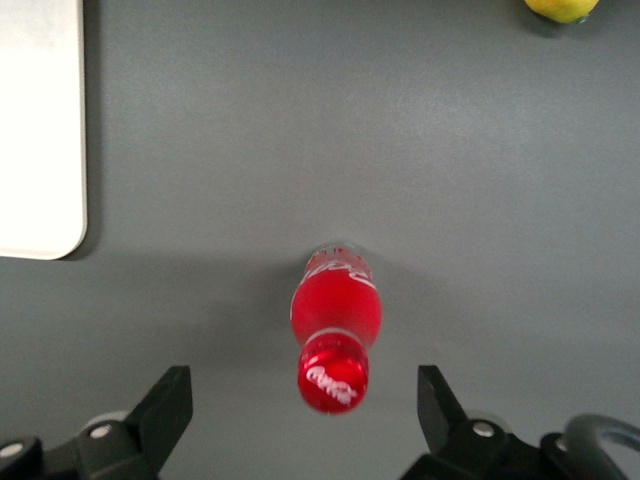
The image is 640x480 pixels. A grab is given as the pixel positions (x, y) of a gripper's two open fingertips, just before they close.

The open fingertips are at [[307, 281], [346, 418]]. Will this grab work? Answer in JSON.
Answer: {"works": true}

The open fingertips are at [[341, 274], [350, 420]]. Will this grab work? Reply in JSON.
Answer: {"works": true}

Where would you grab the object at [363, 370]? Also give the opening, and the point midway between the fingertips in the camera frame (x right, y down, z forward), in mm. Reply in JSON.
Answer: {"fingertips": [[277, 350], [386, 350]], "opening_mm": 50, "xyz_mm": [4, 51, 177]}

